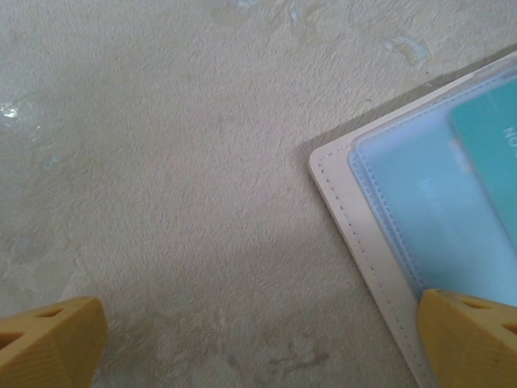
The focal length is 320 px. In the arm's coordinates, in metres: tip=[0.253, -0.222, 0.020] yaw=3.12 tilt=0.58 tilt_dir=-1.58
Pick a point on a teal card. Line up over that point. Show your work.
Teal card: pixel (483, 120)
Where the gripper would land: (258, 302)
Gap right in the image ≈ 0.070 m
Gap up in the image ≈ 0.057 m
Image right, in the arm's axes = (cos(yaw), sin(yaw)) = (cos(3.12), sin(3.12)) = (-1.000, 0.022)
Image up, in the arm's axes = (-sin(yaw), cos(yaw)) = (-0.022, -1.000)
Move = gap right * image right + gap up * image up = 0.070 * (-1.000, 0.022) + 0.057 * (-0.022, -1.000) = (-0.071, -0.055) m
Goal = tip + move = (0.253, -0.222) + (-0.071, -0.055) = (0.182, -0.277) m
Distance to move = sqrt((-0.071)^2 + (-0.055)^2) = 0.090 m
Already lined up (within 0.02 m)? 0.090 >= 0.02, so no
